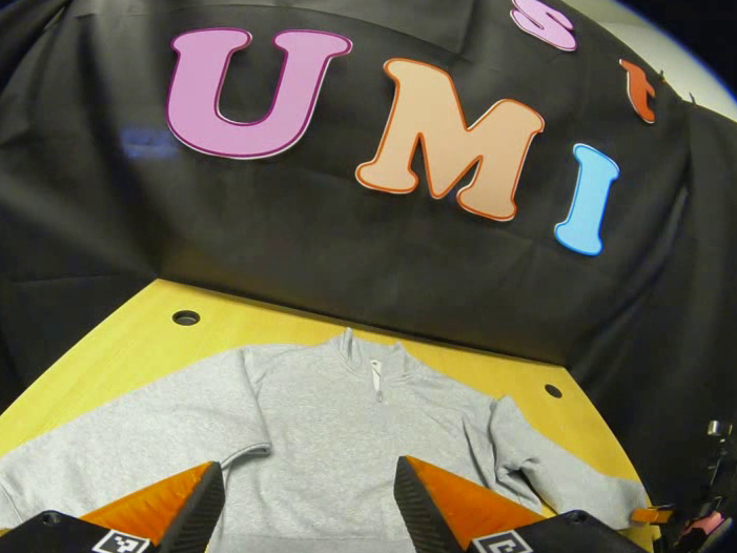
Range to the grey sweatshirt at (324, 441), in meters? around 0.389 m
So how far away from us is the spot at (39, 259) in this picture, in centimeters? around 44.5 cm
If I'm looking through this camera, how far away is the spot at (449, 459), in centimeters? around 40.8 cm
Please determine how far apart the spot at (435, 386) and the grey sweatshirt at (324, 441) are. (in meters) around 0.252 m
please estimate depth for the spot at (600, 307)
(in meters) around 0.695 m
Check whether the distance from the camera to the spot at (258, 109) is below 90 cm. yes
